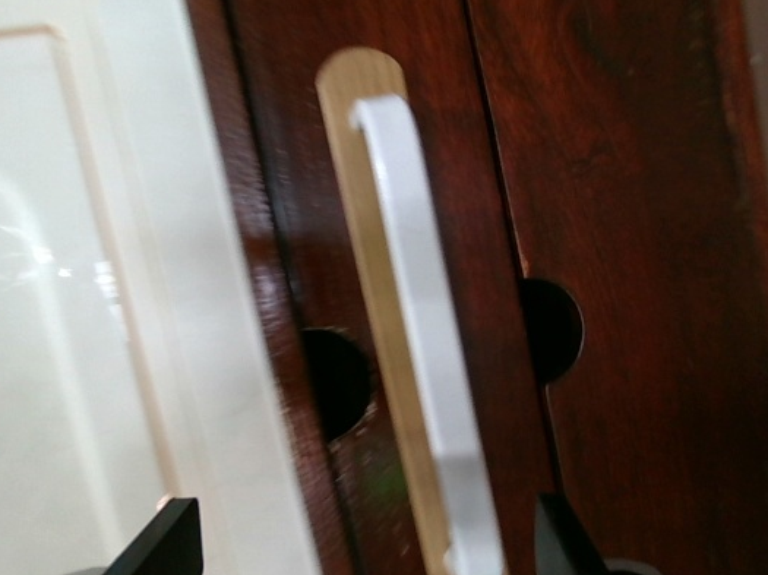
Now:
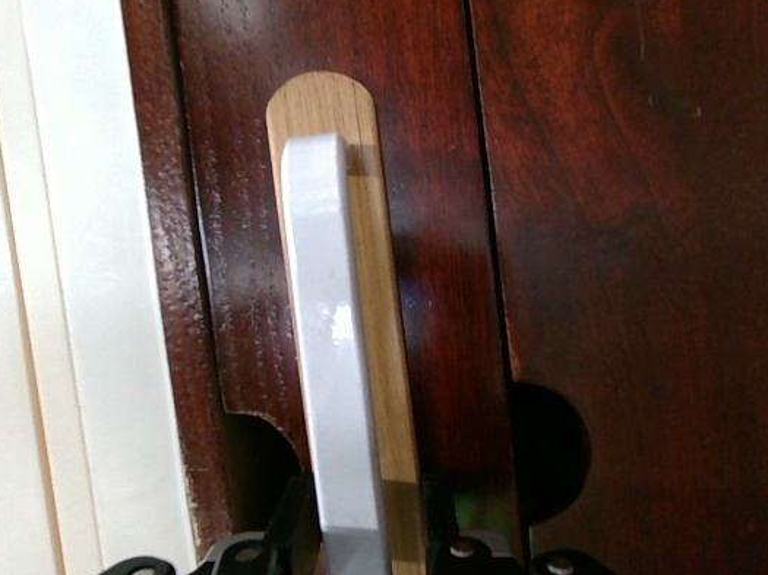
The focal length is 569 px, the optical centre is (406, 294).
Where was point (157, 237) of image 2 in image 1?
[232, 190]
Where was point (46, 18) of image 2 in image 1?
[111, 6]
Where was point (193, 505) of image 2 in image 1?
[287, 410]
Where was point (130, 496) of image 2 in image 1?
[224, 414]
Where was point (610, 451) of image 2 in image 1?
[595, 322]
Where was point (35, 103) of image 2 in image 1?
[107, 81]
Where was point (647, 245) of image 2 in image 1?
[606, 169]
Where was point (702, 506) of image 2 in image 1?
[658, 353]
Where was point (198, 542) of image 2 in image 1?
[293, 440]
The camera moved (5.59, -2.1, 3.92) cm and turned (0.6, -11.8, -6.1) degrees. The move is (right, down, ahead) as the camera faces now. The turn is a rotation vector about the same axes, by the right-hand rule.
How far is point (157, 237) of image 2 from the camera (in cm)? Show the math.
Match in image 1: (232, 190)
Lens distortion: small
Without the rotation = (232, 190) rotated by (-0.6, 11.8, 6.1) degrees = (365, 189)
Disparity in x = 365 − 157 = 208 px
Pixels from centre = 365 − 406 = -41 px
Depth = (focal length × move right − pixels from centre × move ahead) ÷ disparity = (569 × 5.59 − (-41) × 3.92) ÷ 208 = (3180.71 − (-160.72)) ÷ 208 = 3341.43 ÷ 208 = 16.1 cm
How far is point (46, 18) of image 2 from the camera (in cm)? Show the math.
Match in image 1: (111, 6)
Lens distortion: small
Without the rotation = (111, 6) rotated by (-0.6, 11.8, 6.1) degrees = (276, 13)
Disparity in x = 276 − 46 = 230 px
Pixels from centre = 276 − 406 = -130 px
Depth = (focal length × move right − pixels from centre × move ahead) ÷ disparity = (569 × 5.59 − (-130) × 3.92) ÷ 230 = (3180.71 − (-509.6)) ÷ 230 = 3690.31 ÷ 230 = 16.0 cm
